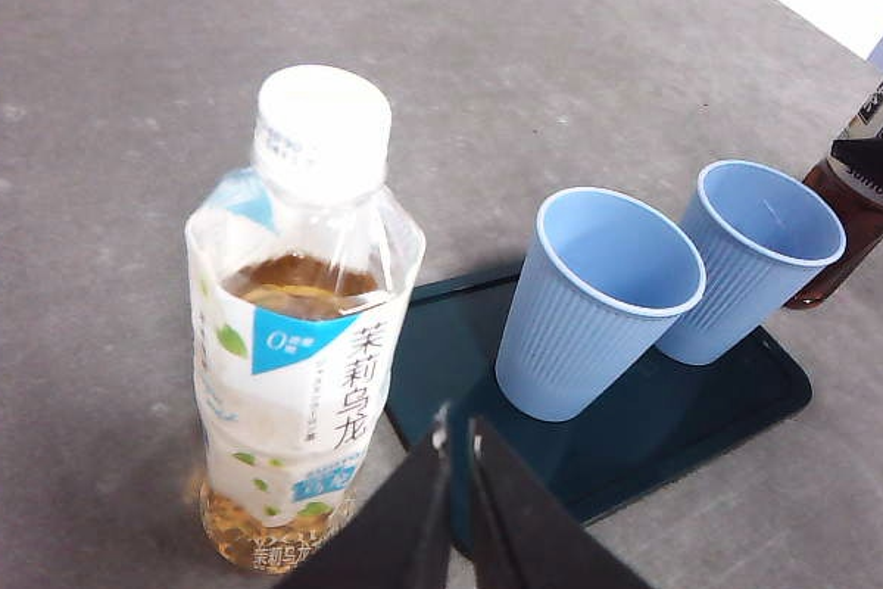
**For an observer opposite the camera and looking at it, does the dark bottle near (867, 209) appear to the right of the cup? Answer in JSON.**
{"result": "no"}

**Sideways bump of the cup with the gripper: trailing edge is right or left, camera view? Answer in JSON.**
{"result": "left"}

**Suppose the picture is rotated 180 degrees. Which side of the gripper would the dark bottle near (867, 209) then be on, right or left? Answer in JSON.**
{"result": "left"}

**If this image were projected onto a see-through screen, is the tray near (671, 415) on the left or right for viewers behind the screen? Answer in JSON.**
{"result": "left"}

